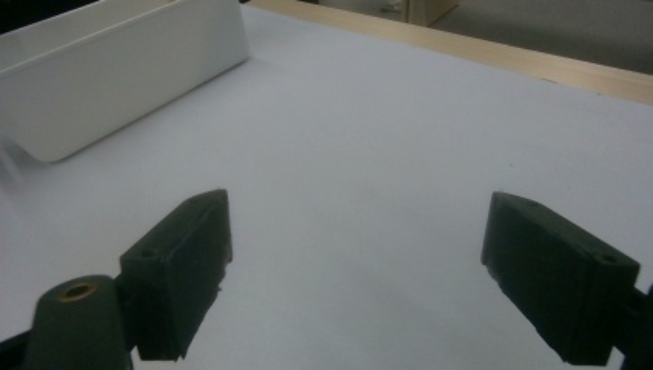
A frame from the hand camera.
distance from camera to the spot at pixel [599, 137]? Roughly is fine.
~27 centimetres
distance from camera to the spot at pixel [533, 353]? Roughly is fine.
~17 centimetres
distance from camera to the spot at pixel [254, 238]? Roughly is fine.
~24 centimetres
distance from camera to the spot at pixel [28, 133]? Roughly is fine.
~31 centimetres
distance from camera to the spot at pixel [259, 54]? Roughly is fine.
~44 centimetres
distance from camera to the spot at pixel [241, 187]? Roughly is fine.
~28 centimetres
